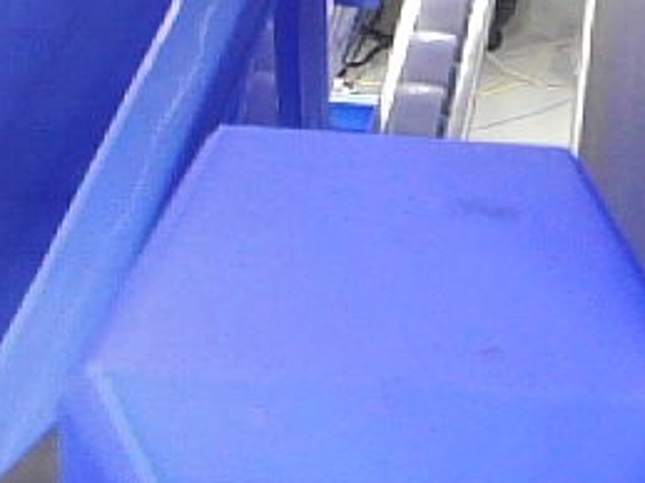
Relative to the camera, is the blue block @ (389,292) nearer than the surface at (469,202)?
Yes.

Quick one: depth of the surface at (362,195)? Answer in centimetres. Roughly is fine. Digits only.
13

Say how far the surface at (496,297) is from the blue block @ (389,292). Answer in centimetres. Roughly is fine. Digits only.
1

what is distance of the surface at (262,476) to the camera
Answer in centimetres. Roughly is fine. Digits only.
8

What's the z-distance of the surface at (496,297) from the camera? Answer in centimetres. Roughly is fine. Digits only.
10

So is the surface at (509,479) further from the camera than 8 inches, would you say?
No.

